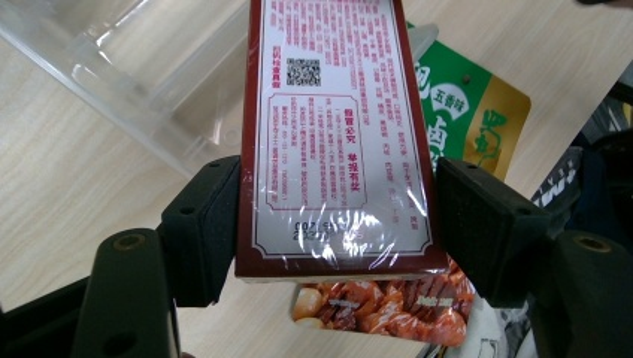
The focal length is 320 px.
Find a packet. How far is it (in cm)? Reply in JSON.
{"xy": [336, 196], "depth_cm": 8.6}
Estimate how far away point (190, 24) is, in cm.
19.2
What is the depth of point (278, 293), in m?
0.23
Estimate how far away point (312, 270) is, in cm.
7.9
